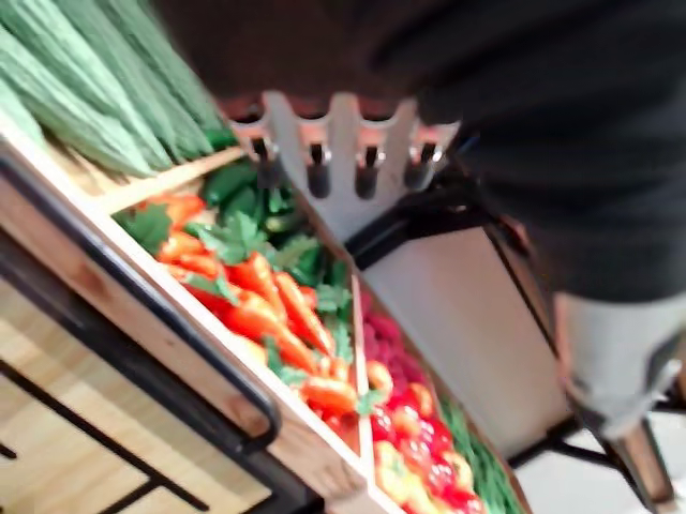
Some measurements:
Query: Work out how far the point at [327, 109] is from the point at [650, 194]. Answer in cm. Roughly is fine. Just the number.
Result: 8
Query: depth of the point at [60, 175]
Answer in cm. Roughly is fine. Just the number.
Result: 18
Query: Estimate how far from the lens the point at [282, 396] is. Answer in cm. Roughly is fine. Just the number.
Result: 24
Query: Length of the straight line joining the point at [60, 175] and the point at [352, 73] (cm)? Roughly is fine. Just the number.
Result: 20
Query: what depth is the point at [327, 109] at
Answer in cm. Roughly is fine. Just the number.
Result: 9
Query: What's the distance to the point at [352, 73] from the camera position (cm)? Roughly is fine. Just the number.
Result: 7
